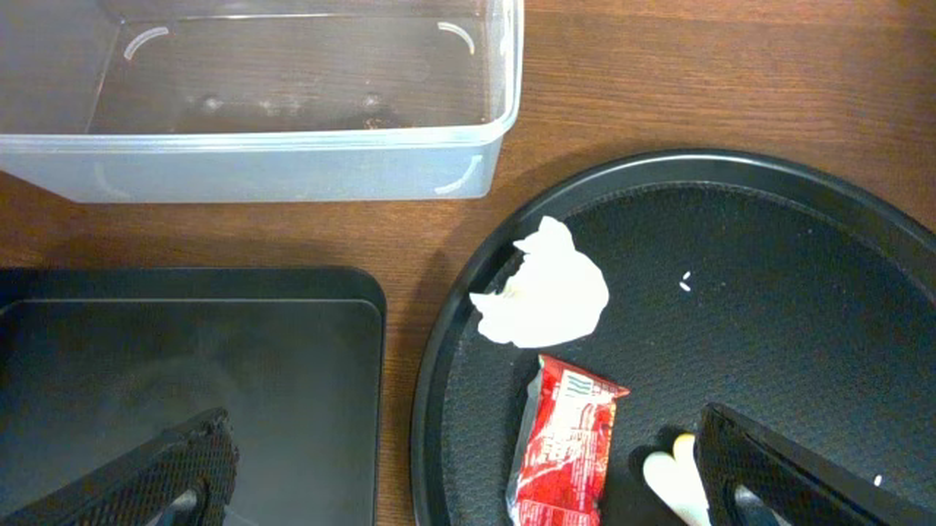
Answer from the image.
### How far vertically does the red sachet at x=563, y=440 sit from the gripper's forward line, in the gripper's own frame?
0.130 m down

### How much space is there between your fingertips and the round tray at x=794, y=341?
roughly 0.283 m

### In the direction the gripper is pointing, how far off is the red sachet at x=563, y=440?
roughly 0.122 m

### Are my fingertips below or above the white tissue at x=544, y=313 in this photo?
below

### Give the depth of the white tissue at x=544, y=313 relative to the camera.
roughly 0.260 m

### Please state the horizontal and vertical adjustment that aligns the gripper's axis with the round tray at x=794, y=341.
0.202 m right / 0.099 m down

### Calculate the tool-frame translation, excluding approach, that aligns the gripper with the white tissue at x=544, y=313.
0.041 m right / 0.066 m down

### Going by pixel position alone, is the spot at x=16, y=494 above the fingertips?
no

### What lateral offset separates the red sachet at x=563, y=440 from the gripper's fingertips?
0.053 m right

